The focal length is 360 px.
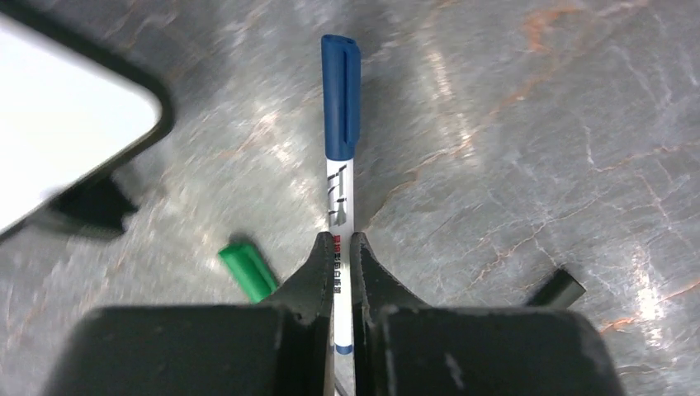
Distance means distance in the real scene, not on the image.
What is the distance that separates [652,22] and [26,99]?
0.19 meters

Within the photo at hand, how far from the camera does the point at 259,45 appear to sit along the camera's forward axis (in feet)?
0.42

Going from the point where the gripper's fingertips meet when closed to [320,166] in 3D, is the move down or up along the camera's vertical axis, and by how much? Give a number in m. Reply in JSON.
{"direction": "up", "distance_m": 0.031}

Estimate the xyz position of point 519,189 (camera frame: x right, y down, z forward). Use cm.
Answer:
(7.1, -0.4, 14.6)

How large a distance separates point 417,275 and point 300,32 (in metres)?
0.12

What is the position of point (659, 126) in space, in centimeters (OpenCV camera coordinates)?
(11.6, -2.7, 13.1)

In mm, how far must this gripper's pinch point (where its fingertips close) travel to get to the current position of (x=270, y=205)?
38

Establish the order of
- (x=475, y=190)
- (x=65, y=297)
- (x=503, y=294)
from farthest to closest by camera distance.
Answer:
1. (x=65, y=297)
2. (x=503, y=294)
3. (x=475, y=190)

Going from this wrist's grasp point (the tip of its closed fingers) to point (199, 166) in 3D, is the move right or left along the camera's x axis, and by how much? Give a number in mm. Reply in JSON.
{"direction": "left", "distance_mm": 63}

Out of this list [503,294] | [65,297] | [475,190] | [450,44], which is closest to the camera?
[450,44]

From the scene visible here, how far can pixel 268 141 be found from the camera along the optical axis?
146mm

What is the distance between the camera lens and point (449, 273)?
6.60 inches

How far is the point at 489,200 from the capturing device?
15.0cm

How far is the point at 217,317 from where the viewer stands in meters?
0.03

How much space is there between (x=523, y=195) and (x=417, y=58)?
72 millimetres

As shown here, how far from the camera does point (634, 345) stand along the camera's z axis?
0.587 feet

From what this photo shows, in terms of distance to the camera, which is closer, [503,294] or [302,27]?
[302,27]

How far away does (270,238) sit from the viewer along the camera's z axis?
0.17 meters

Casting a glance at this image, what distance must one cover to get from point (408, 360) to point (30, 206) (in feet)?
0.55

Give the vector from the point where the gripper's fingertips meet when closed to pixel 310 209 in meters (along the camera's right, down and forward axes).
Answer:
(-0.015, -0.013, 0.009)

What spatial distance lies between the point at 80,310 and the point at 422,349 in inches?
9.20

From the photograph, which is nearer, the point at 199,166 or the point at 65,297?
the point at 199,166

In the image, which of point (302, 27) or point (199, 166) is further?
point (199, 166)

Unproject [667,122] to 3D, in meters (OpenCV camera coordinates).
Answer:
(0.118, -0.029, 0.131)

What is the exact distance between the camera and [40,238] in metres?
0.18

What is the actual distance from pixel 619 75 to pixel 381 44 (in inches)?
3.34

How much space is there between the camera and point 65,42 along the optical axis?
85mm
